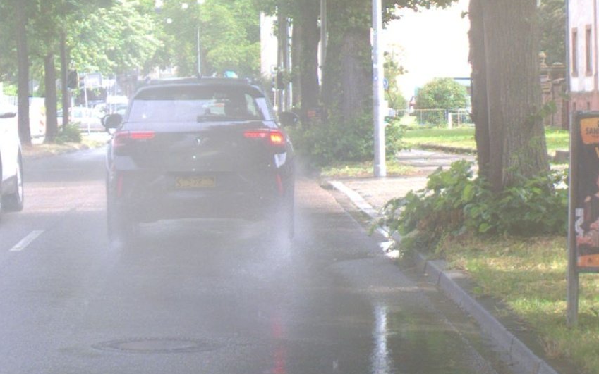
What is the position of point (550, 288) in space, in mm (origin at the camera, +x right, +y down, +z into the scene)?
(1621, 651, 15673)

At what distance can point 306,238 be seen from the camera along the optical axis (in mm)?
21567

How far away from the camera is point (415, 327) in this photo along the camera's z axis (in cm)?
1940

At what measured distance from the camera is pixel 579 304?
1464cm

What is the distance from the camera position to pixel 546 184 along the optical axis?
63.4ft

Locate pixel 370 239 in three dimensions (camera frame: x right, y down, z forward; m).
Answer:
(0.64, 0.46, 21.71)

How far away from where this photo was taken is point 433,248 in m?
19.3

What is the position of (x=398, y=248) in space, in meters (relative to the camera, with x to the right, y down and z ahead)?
(0.86, 0.54, 21.09)

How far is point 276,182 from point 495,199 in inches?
124

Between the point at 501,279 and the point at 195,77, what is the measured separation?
6.02m

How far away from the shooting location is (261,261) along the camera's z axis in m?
21.7

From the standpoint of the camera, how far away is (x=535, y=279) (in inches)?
640

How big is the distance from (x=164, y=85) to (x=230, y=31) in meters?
0.76

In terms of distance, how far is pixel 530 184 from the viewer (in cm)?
1933

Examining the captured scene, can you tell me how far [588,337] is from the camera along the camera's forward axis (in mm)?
12860
